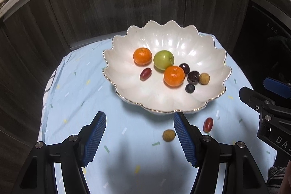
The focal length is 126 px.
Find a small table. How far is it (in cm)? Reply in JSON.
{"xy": [76, 73], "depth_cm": 33.5}
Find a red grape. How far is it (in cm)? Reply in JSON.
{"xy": [145, 74], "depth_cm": 28.8}
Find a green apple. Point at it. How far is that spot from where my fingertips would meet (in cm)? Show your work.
Where the fingertips would meet: at (139, 113), depth ≈ 13.1 cm
Green apple: at (163, 59), depth ≈ 27.9 cm
Ahead = object depth − fingertip depth = 27.9 − 13.1 = 14.8 cm
Right of the fingertips ≈ 5.5 cm
Down from the fingertips ≈ -8.3 cm
Straight-line distance = √(ahead² + right² + down²) = √(14.8² + 5.5² + (-8.3)²) = 17.8 cm
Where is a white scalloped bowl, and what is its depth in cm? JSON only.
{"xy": [212, 56], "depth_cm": 28.1}
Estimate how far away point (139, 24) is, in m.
0.541
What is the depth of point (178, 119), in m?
0.107
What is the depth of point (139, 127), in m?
0.230
